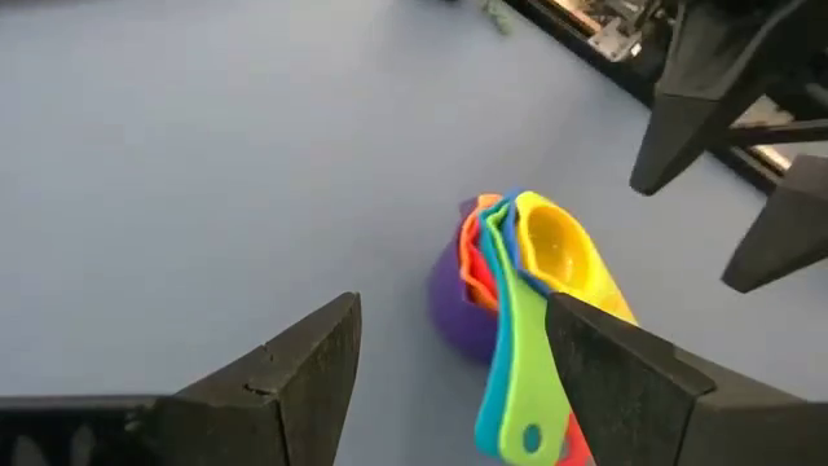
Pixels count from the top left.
Before approaching the purple cup, the arm must first move 15 mm to the right and 64 mm down.
For the fingertips to be even with the purple cup, the arm must advance 103 mm.
